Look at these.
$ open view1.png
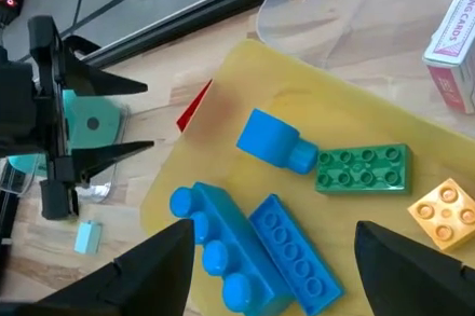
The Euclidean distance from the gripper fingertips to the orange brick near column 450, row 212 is 0.148 m.
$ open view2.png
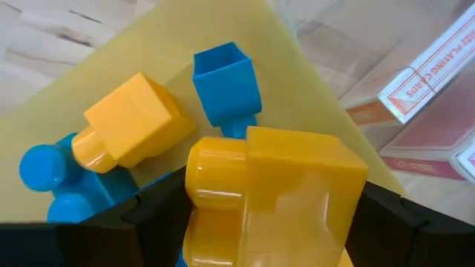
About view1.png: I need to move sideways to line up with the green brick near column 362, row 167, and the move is 0.073 m right.
